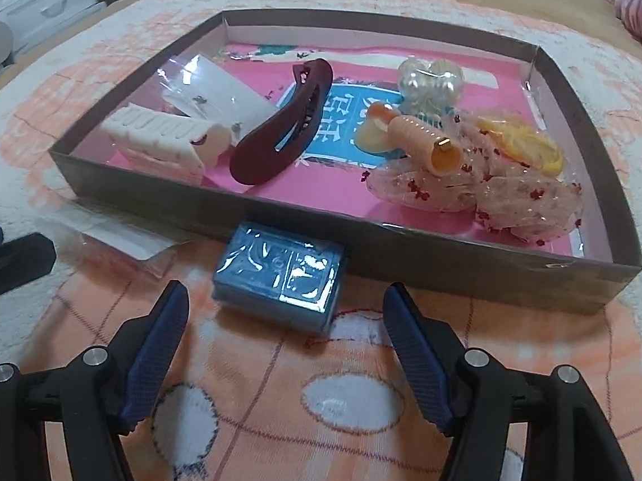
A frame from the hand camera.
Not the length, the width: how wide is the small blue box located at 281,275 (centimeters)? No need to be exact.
4 centimeters

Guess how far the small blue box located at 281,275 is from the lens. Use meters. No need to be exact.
0.11 meters

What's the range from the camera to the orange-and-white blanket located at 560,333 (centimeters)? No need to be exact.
10 centimeters

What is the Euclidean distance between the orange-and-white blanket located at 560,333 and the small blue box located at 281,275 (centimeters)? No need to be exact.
12 centimeters

